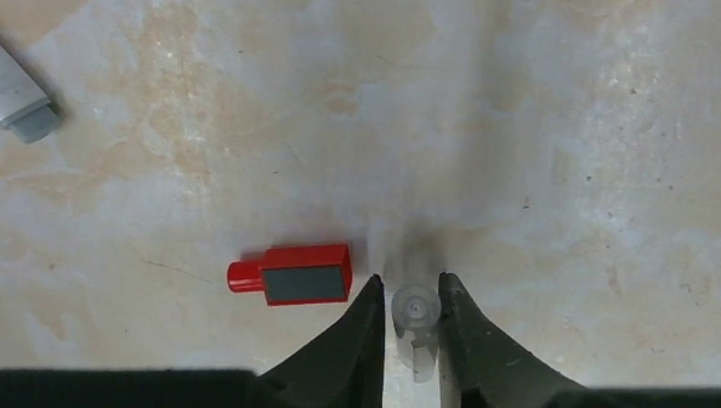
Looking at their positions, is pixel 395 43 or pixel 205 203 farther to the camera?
pixel 205 203

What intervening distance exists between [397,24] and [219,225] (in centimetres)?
7.4

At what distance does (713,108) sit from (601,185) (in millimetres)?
33

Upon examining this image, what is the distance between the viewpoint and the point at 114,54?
136mm

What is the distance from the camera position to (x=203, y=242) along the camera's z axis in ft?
0.51

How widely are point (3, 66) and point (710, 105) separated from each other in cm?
17.4

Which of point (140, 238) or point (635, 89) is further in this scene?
point (140, 238)

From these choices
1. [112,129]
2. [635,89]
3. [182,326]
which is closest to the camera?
[635,89]

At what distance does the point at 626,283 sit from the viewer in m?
0.15

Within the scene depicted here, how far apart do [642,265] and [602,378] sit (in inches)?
1.72

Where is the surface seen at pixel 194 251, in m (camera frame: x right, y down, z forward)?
(-0.048, 0.014, 0.158)

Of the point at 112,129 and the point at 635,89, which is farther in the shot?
the point at 112,129

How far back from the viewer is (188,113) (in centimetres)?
14.0

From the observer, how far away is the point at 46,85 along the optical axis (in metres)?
0.14

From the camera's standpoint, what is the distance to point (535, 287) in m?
0.15

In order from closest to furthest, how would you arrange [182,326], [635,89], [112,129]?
[635,89] → [112,129] → [182,326]

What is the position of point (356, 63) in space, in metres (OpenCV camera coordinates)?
(-0.001, -0.034, 0.130)

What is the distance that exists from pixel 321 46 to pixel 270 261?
5.8cm

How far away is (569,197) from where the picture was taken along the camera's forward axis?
0.452ft

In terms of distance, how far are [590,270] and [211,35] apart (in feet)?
0.39

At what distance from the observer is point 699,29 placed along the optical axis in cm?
11.7

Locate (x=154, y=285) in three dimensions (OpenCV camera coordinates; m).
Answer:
(-0.062, 0.025, 0.165)

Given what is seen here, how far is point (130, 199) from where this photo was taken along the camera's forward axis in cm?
15.3
